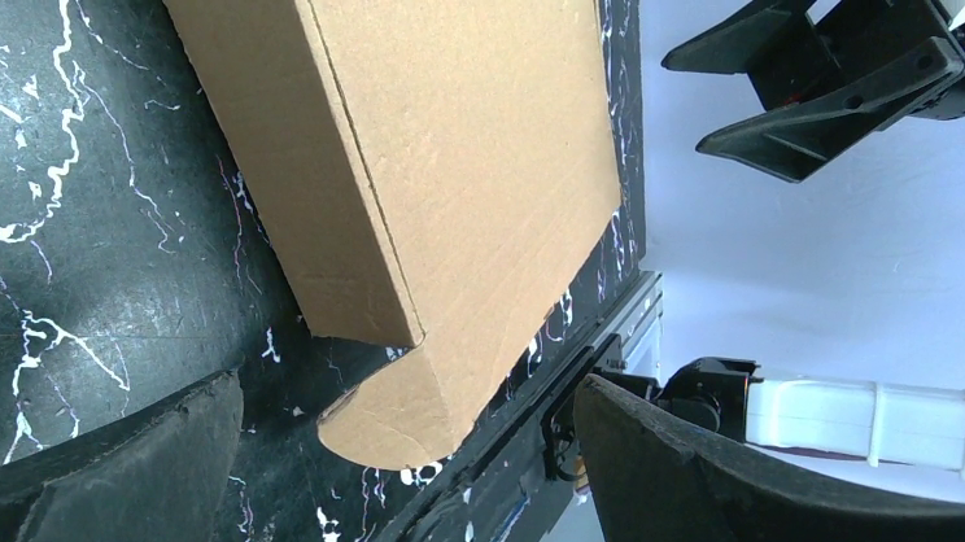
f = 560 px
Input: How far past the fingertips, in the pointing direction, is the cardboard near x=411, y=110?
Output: 4.3 in from the fingertips.
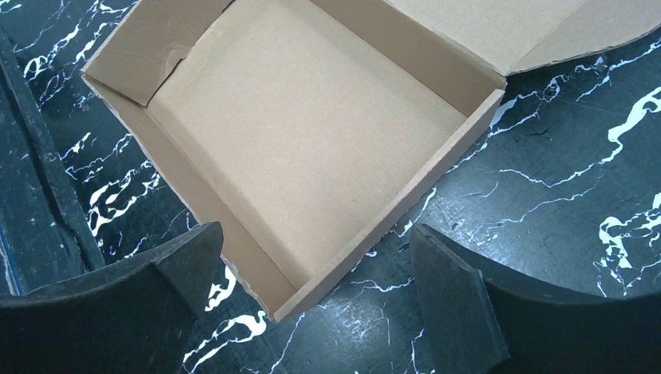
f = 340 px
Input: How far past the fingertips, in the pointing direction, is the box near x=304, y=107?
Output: 5.9 in from the fingertips.
